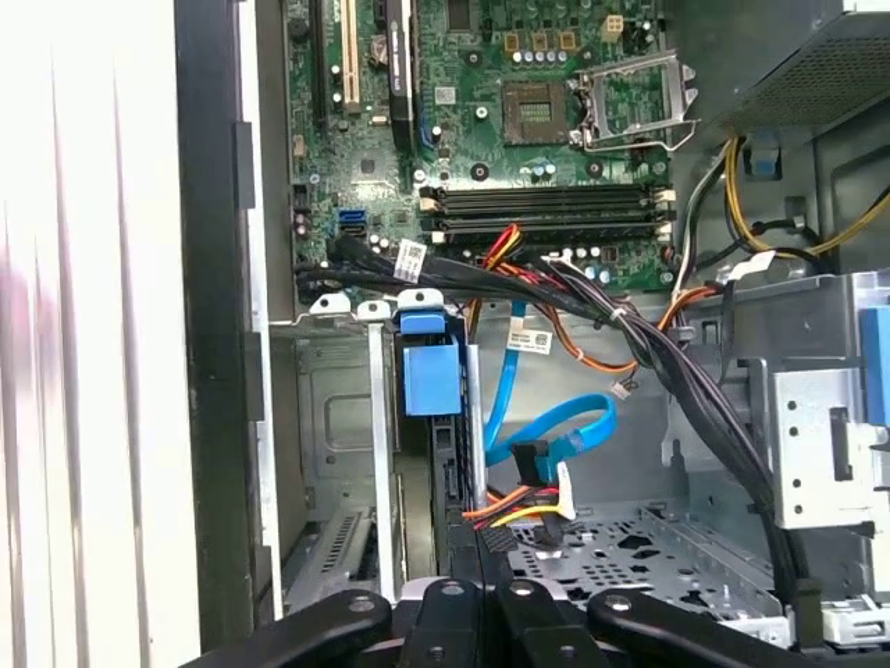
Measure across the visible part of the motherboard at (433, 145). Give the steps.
True size ≈ 23.8 cm
Endpoints: (292, 145), (670, 145)
Apparent size = 670 - 292 = 378 px
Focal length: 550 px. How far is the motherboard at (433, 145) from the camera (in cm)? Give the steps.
Depth = focal length · true size / apparent size = 550 · 23.8 / 378 = 34.6 cm
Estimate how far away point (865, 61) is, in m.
0.26
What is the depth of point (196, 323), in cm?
19.0
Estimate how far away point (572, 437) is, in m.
0.22
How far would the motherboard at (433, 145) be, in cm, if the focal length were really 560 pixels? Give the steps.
Depth = focal length · true size / apparent size = 560 · 23.8 / 378 = 35.3 cm
